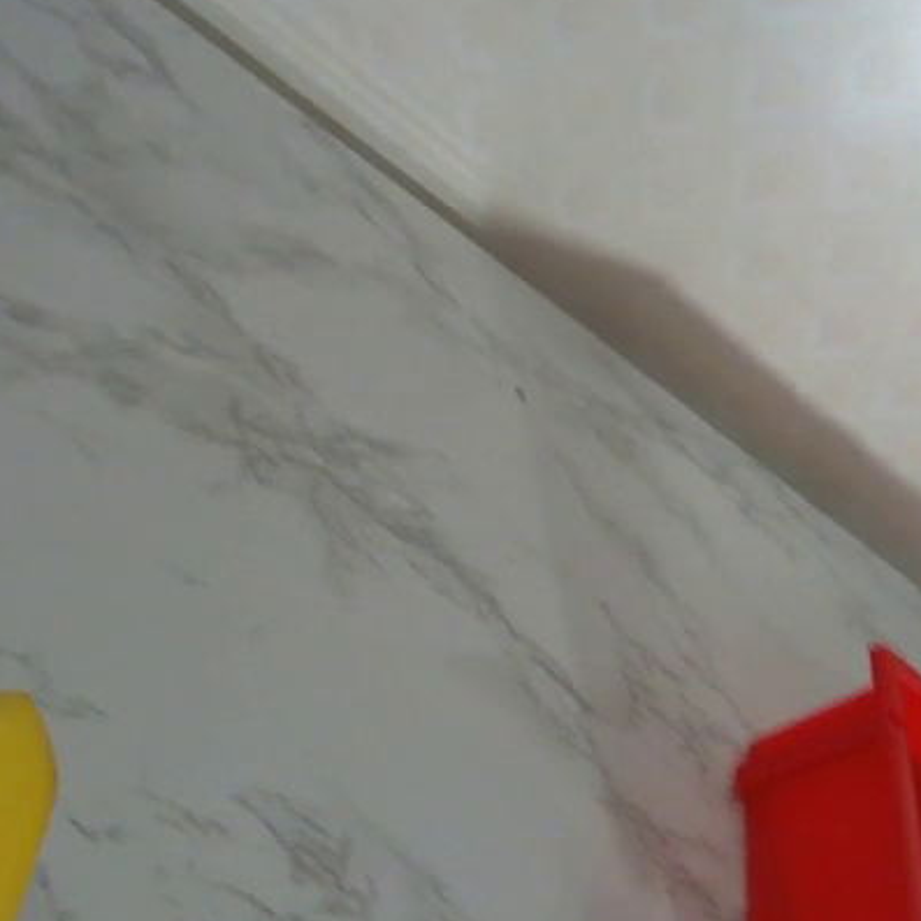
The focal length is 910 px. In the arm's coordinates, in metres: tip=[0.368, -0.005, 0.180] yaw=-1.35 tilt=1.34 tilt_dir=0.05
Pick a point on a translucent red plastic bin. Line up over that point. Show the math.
Translucent red plastic bin: at (866, 908)
Where the gripper would land: below the image
Error right in the image ≈ 0.225 m
Error up in the image ≈ 0.055 m
Image right, in the arm's axes = (cos(yaw), sin(yaw)) = (cos(-1.35), sin(-1.35)) = (0.219, -0.976)
Image up, in the arm's axes = (-sin(yaw), cos(yaw)) = (0.976, 0.219)
Move = error right × image right + error up × image up = 0.225 × (0.219, -0.976) + 0.055 × (0.976, 0.219) = (0.103, -0.208) m
Goal = tip + move = (0.368, -0.005) + (0.103, -0.208) = (0.471, -0.213) m
Distance to move = √(0.103² + (-0.208)²) = 0.232 m
Lined up before moving (within 0.02 m)? 0.232 ≥ 0.02, so no
